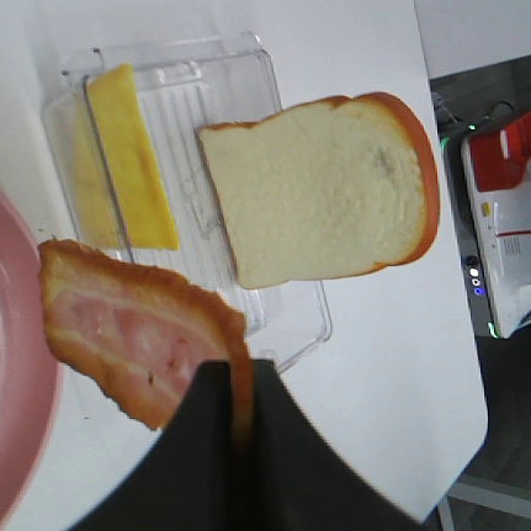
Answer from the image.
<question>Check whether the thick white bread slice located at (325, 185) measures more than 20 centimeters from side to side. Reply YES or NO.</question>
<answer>NO</answer>
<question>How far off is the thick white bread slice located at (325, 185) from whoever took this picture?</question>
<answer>33.5 centimeters</answer>
